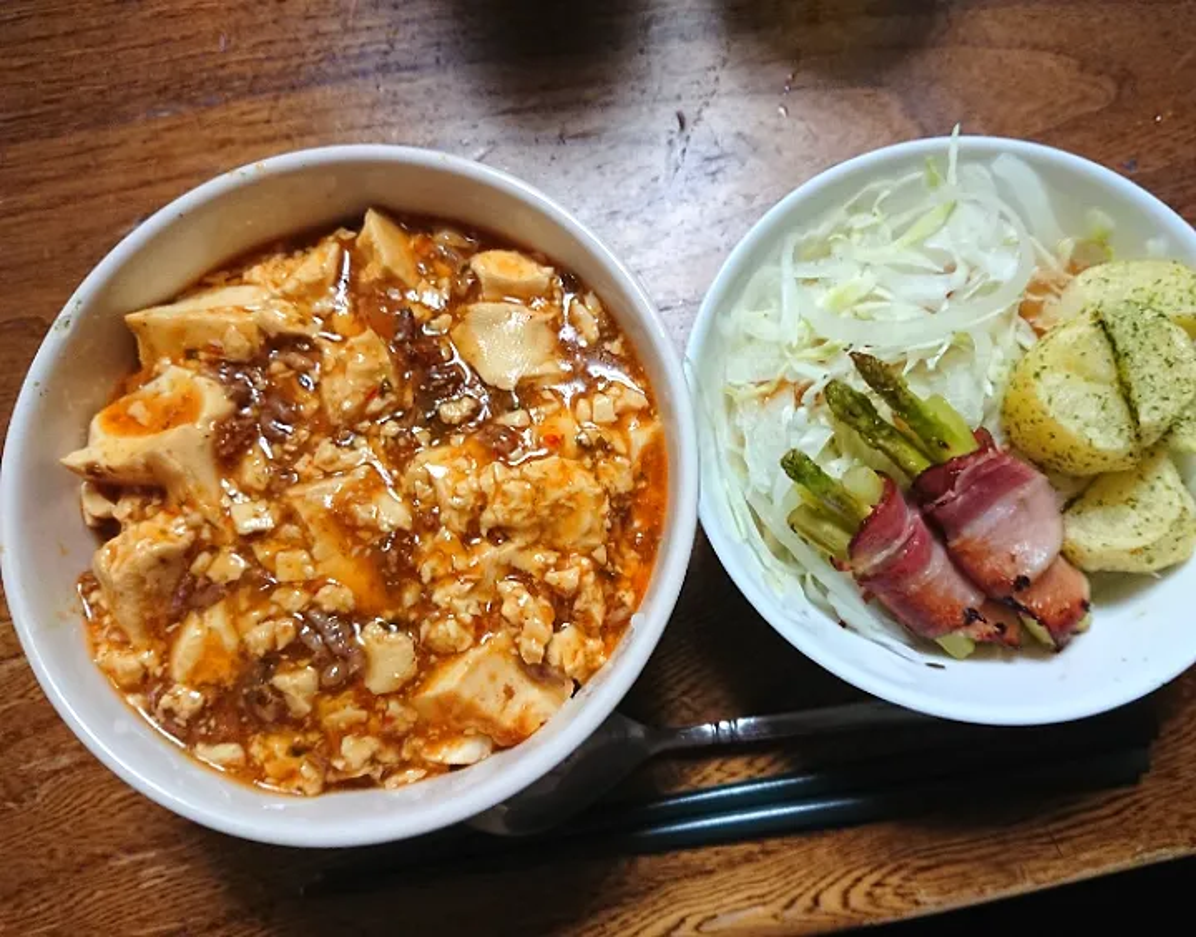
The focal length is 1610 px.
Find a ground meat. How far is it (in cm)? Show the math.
Position in the image: (333, 647)
Opposite edges: (313, 608), (349, 678)
Size in pixels = √((349 - 313)² + (678 - 608)²) = 79 px
Actual size ≈ 1.8 cm
Distance from the camera = focal length × actual size / size in pixels = 1610 × 1.8 / 79 = 36.7 cm
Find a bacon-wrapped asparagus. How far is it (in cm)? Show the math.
Position in the image: (974, 502)
Opposite edges: (854, 356), (1080, 625)
Size in pixels = √((1080 - 854)² + (625 - 356)²) = 351 px
Actual size ≈ 8.6 cm
Distance from the camera = focal length × actual size / size in pixels = 1610 × 8.6 / 351 = 39.4 cm
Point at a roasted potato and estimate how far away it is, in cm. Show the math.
Position in the image: (1072, 402)
Opposite edges: (1057, 328), (1085, 474)
Size in pixels = √((1085 - 1057)² + (474 - 328)²) = 149 px
Actual size ≈ 3.6 cm
Distance from the camera = focal length × actual size / size in pixels = 1610 × 3.6 / 149 = 38.9 cm
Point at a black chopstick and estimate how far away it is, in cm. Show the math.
Position in the image: (741, 824)
Opposite edges: (303, 891), (1146, 758)
Size in pixels = √((1146 - 303)² + (891 - 758)²) = 853 px
Actual size ≈ 22.3 cm
Distance from the camera = focal length × actual size / size in pixels = 1610 × 22.3 / 853 = 42.1 cm
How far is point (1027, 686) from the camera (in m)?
0.395
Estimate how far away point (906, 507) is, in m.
0.392
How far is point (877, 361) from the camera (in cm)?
40.3
